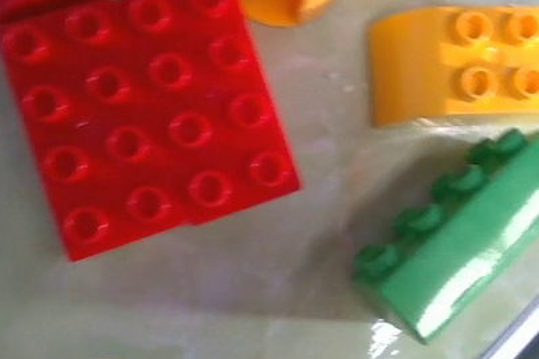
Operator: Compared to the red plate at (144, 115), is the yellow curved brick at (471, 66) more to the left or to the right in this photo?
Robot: right
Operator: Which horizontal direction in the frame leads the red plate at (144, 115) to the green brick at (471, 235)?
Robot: right
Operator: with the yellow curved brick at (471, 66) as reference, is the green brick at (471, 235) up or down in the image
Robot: down
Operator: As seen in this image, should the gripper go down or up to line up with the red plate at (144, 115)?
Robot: up
